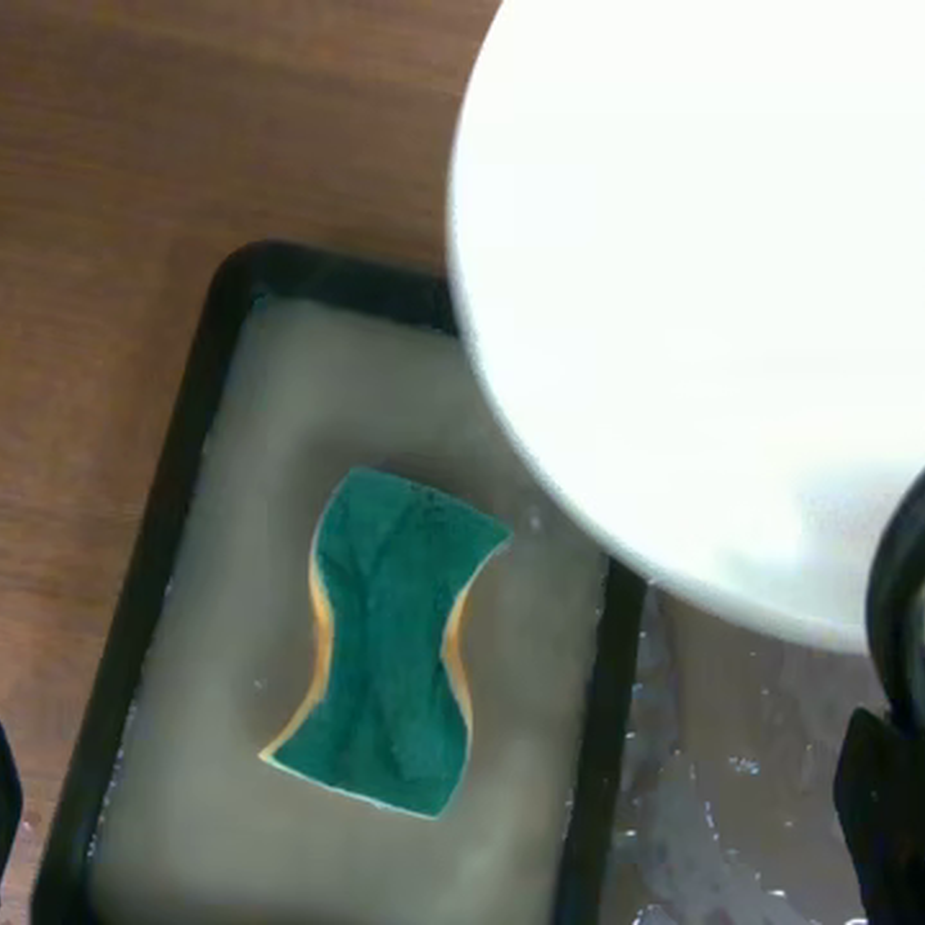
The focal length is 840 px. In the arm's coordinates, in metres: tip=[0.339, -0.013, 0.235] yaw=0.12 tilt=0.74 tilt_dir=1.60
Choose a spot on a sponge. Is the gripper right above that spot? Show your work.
Sponge: at (371, 741)
Going straight down, the gripper lands at: (383, 719)
Offset right in the picture ≈ -0.005 m
Offset up in the picture ≈ -0.007 m
Picture right, in the arm's axes = (cos(yaw), sin(yaw)) = (cos(0.12), sin(0.12)) = (0.993, 0.120)
Picture up, in the arm's axes = (-sin(yaw), cos(yaw)) = (-0.120, 0.993)
Move = offset right × picture right + offset up × picture up = -0.005 × (0.993, 0.120) + (-0.007) × (-0.120, 0.993) = (-0.004, -0.008) m
Target = tip + move = (0.339, -0.013) + (-0.004, -0.008) = (0.335, -0.021) m
Length of the move = √((-0.004)² + (-0.008)²) = 0.009 m
Lined up (within 0.02 m)? 0.009 < 0.02, so yes
